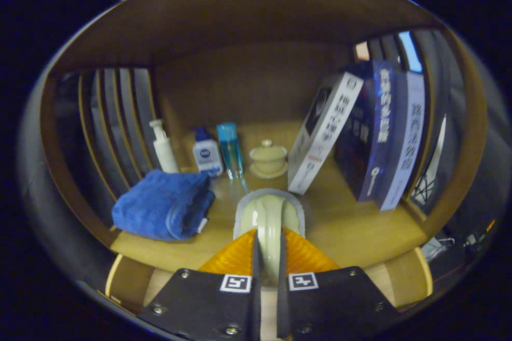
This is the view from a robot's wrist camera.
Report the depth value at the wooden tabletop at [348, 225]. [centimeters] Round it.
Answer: The depth is 23 cm.
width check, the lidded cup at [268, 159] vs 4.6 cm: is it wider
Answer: Yes
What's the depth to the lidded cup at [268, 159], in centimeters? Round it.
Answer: The lidded cup at [268, 159] sits about 34 cm away.
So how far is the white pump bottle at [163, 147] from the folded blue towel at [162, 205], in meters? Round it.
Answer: Around 0.19 m, point to point.
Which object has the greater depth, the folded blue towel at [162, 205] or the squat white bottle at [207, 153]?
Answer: It would be the squat white bottle.
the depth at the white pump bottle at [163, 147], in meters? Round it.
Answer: It's 0.34 m away.
